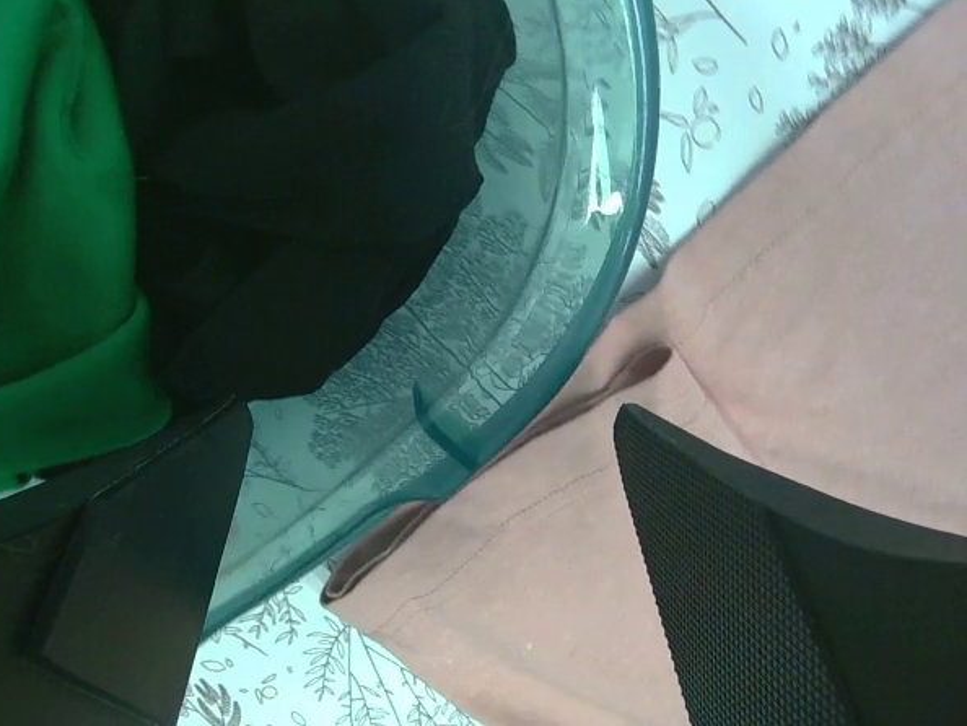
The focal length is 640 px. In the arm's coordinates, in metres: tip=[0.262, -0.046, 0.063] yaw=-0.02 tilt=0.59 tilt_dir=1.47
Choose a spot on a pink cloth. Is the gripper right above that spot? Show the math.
Pink cloth: at (801, 328)
Going straight down, the gripper lands at: (421, 350)
Gap right in the picture ≈ 0.119 m
Gap up in the picture ≈ 0.007 m
Picture right, in the arm's axes = (cos(yaw), sin(yaw)) = (cos(-0.02), sin(-0.02)) = (1.000, -0.020)
Picture up, in the arm's axes = (-sin(yaw), cos(yaw)) = (0.020, 1.000)
Move = gap right · picture right + gap up · picture up = 0.119 · (1.000, -0.020) + 0.007 · (0.020, 1.000) = (0.119, 0.005) m
Target = tip + move = (0.262, -0.046) + (0.119, 0.005) = (0.381, -0.041) m
Distance to move = √(0.119² + 0.005²) = 0.119 m
Lined up (within 0.02 m)? 0.119 ≥ 0.02, so no
